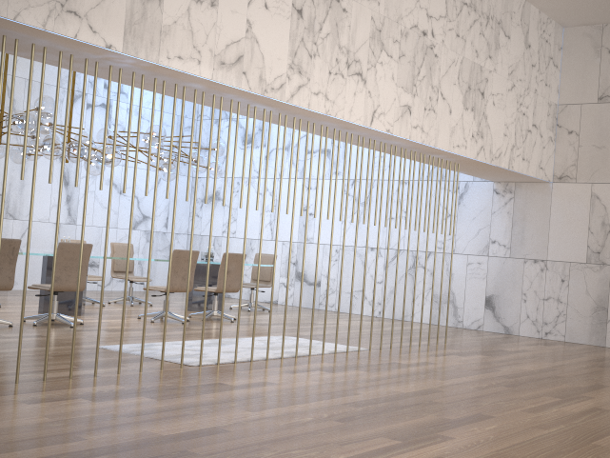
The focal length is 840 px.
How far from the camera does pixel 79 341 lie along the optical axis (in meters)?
8.67

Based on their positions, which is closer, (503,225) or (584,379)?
(584,379)

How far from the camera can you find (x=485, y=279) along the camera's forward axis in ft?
46.4

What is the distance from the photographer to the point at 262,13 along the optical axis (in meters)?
7.64

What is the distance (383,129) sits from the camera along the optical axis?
30.8ft

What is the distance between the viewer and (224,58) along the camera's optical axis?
726 centimetres

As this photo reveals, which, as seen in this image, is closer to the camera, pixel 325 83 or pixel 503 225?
pixel 325 83

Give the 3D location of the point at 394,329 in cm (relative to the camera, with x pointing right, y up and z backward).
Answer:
(137, -155, -1299)

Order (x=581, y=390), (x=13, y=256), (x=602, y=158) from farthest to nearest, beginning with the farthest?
1. (x=602, y=158)
2. (x=13, y=256)
3. (x=581, y=390)

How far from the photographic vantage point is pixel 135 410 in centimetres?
545

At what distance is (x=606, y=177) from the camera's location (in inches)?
515

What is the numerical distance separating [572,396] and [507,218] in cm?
666

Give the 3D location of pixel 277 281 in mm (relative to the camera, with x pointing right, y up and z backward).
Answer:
(-550, -1041, -16771)

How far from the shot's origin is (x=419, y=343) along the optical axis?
428 inches

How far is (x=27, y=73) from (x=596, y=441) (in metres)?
12.2

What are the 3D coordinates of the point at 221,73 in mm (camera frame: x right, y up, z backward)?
(-720, 1333, -7241)

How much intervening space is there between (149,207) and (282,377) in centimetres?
1062

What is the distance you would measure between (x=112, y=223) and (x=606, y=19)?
9.67 meters

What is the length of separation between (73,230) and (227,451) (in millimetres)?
12013

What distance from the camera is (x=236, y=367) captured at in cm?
775

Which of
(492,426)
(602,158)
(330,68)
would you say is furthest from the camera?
(602,158)

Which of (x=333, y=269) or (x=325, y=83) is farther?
(x=333, y=269)

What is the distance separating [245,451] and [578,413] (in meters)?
3.27
